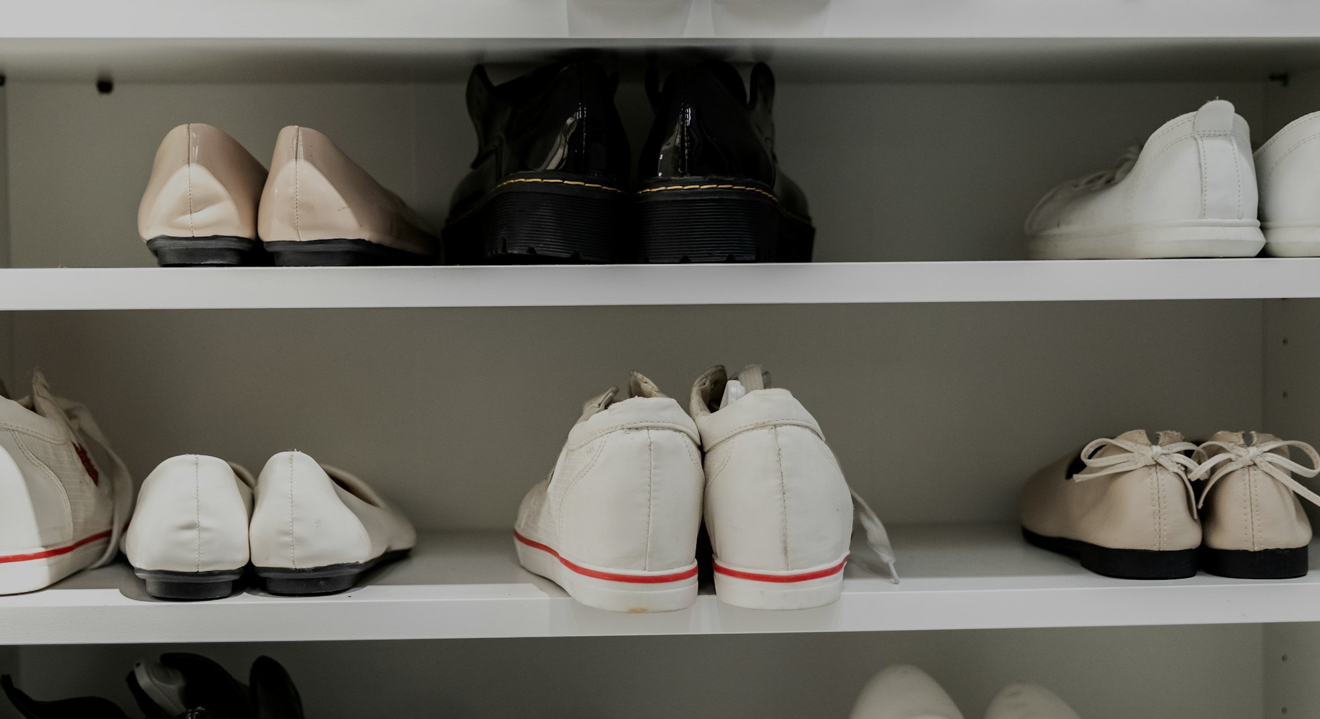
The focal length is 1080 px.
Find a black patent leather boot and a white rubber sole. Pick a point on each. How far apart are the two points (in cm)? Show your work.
Black patent leather boot: at (542, 170), depth: about 59.9 cm
White rubber sole: at (1154, 241), depth: about 60.9 cm
Gap across the image: about 34.6 cm
Depth gap = 60.9 - 59.9 = 1.0 cm
Straight-line distance = sqrt(gap across the image^2 + depth gap^2) = sqrt(34.6^2 + 1.0^2) = 34.6 cm
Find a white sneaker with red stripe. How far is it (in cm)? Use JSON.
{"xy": [619, 506], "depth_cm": 54.6}
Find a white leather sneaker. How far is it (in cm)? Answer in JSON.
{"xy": [773, 496], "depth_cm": 55.3}
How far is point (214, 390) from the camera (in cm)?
78.9
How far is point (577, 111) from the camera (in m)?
0.610
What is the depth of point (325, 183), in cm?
59.4
